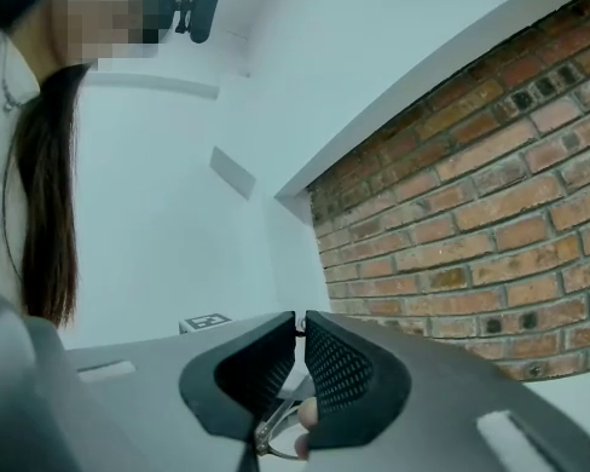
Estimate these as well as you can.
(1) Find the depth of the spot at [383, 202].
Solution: The spot at [383, 202] sits 470 mm from the camera.
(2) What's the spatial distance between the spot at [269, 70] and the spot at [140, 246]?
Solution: The real-world distance between the spot at [269, 70] and the spot at [140, 246] is approximately 949 mm.
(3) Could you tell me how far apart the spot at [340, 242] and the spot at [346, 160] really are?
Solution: Measured point to point, the spot at [340, 242] and the spot at [346, 160] are 288 mm apart.
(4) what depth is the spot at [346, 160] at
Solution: Looking through the camera, the spot at [346, 160] is about 578 mm away.
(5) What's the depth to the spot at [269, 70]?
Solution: The spot at [269, 70] appears at a camera distance of 700 mm.
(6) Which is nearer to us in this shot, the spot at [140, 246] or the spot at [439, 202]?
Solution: Between the spot at [140, 246] and the spot at [439, 202], the lens is nearest to the spot at [439, 202].
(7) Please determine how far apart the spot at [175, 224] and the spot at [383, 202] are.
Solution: The 3D distance between the spot at [175, 224] and the spot at [383, 202] comes to 690 mm.
